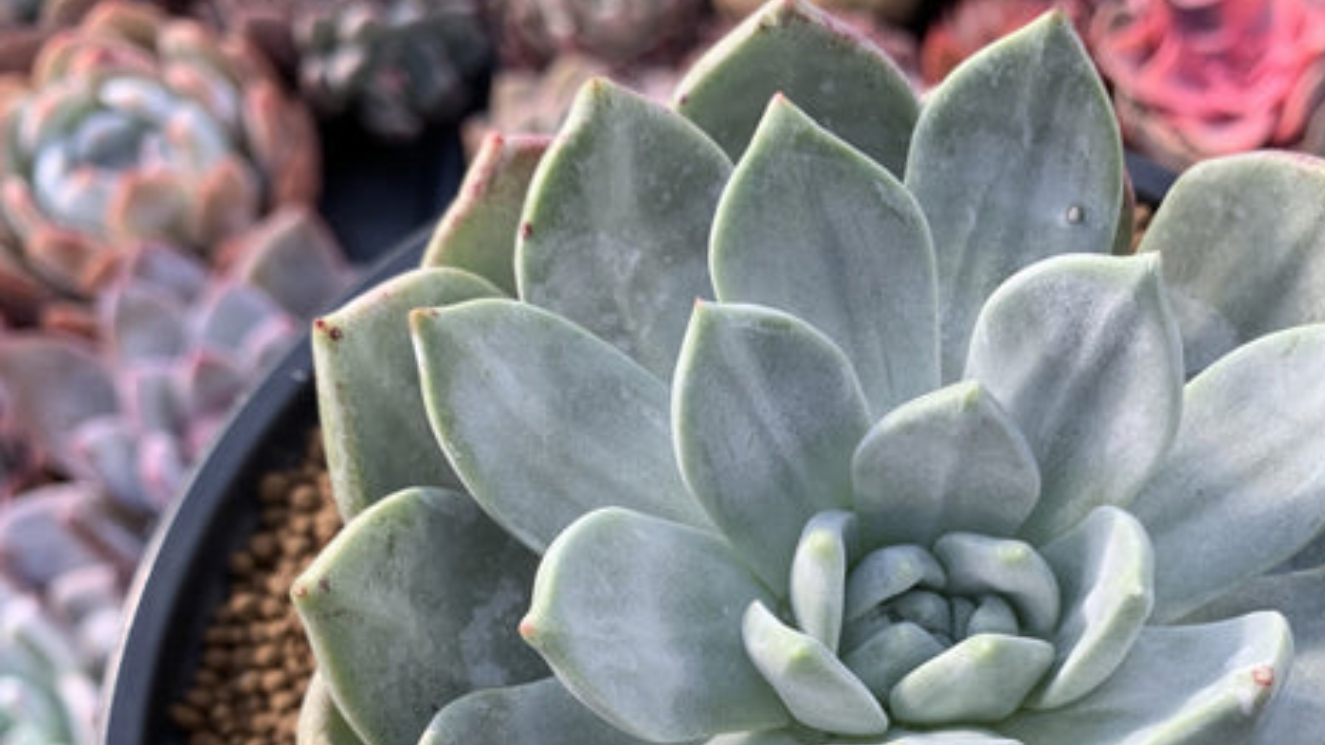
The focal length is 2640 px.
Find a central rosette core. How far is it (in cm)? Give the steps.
Position in the image: (908, 629)
Endpoints: (746, 641), (1059, 618)
Size in pixels = sqrt((1059 - 746)^2 + (641 - 618)^2) = 314 px
True size: about 2.9 cm
Distance from the camera = focal length * true size / size in pixels = 2640 * 2.9 / 314 = 24.4 cm
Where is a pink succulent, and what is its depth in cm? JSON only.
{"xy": [1241, 44], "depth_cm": 37.9}
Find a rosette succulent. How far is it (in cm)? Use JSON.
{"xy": [897, 672], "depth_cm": 24.2}
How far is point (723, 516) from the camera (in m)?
0.24
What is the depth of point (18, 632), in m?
0.35
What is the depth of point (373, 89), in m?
0.40
